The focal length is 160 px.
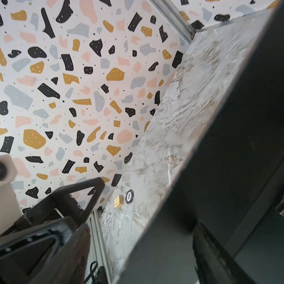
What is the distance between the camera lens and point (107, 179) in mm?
646

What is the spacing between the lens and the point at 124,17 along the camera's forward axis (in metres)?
0.479

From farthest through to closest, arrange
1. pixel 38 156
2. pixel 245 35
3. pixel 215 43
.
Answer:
pixel 38 156 → pixel 215 43 → pixel 245 35

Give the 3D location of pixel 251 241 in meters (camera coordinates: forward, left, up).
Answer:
(0.220, -0.151, -0.128)

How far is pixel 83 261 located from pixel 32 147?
530 mm

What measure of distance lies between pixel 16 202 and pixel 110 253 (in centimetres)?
37.3

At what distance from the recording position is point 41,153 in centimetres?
52.1

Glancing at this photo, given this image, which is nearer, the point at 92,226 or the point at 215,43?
the point at 215,43

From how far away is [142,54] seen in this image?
0.534 m

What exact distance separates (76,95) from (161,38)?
339 millimetres

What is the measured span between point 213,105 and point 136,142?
0.343 meters

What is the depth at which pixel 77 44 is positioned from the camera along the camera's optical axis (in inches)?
18.07

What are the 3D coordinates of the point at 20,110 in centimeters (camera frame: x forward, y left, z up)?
(46.2, 35.4, 8.7)

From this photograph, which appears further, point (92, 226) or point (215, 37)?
point (92, 226)

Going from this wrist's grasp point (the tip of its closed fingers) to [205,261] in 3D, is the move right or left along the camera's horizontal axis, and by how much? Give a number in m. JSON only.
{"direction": "right", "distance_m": 0.032}

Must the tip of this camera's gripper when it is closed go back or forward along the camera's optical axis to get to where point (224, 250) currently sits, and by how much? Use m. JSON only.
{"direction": "back", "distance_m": 0.024}

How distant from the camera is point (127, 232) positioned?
44.8 cm

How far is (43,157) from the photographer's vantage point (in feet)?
1.734

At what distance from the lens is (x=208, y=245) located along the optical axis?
75 mm

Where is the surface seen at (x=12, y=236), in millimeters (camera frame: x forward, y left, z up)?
(128, 104, -71)

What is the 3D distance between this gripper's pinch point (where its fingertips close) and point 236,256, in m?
0.218

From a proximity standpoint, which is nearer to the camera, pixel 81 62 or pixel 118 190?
pixel 81 62

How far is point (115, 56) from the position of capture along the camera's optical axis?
19.96 inches

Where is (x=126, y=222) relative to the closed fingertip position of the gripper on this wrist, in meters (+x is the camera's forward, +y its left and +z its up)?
(0.372, 0.045, -0.171)

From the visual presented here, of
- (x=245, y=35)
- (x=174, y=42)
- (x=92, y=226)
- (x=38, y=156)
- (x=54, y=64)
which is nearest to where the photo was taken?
(x=245, y=35)

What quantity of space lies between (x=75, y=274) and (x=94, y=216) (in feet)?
2.067

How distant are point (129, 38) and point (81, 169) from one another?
450mm
